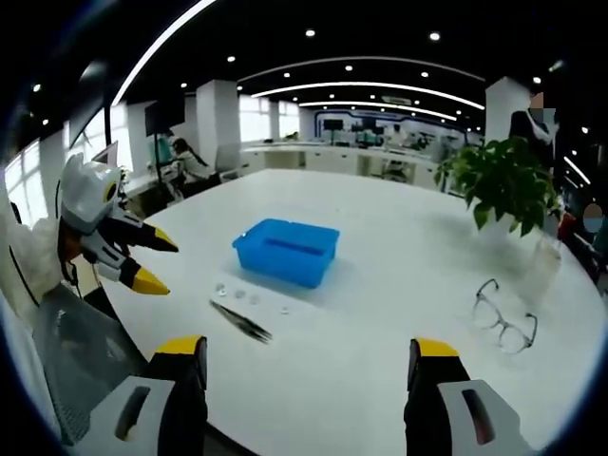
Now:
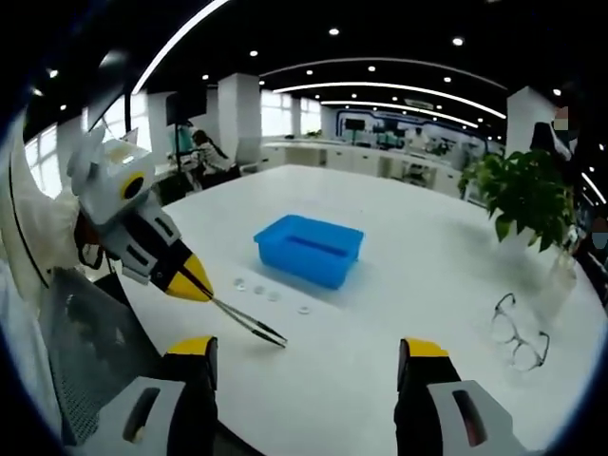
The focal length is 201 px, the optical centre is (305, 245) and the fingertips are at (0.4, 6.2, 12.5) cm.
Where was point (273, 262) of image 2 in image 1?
[252, 266]
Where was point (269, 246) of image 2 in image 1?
[248, 251]
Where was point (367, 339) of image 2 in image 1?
[349, 335]
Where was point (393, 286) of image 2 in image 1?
[373, 282]
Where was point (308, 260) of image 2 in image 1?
[285, 262]
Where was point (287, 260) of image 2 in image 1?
[265, 263]
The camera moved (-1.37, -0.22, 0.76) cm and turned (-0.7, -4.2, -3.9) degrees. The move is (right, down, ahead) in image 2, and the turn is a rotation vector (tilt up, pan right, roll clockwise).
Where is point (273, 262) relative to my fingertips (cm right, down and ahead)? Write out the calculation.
Match in image 1: (252, 266)
Lens distortion: small
Without the rotation = (252, 266) rotated by (0.7, 4.2, 3.9) degrees = (266, 260)
Disparity in x = 266 - 273 = -7 px, too small to triangulate
Estimated depth ≈ 34.9 cm
Right of the camera ≈ -5.7 cm
Down from the camera ≈ 3.1 cm
Offset = (right, down, depth) - fingertips = (-5.7, 3.1, 34.9) - (0.4, 6.2, 12.5) = (-6.1, -3.1, 22.4) cm
Between the fingers? no
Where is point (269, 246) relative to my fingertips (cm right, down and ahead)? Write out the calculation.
Match in image 1: (248, 251)
Lens distortion: small
Without the rotation = (248, 251) rotated by (0.7, 4.2, 3.9) degrees = (263, 245)
Disparity in x = 263 - 269 = -6 px, too small to triangulate
Estimated depth ≈ 33.2 cm
Right of the camera ≈ -6.1 cm
Down from the camera ≈ 0.3 cm
Offset = (right, down, depth) - fingertips = (-6.1, 0.3, 33.2) - (0.4, 6.2, 12.5) = (-6.5, -5.9, 20.7) cm
Between the fingers? no
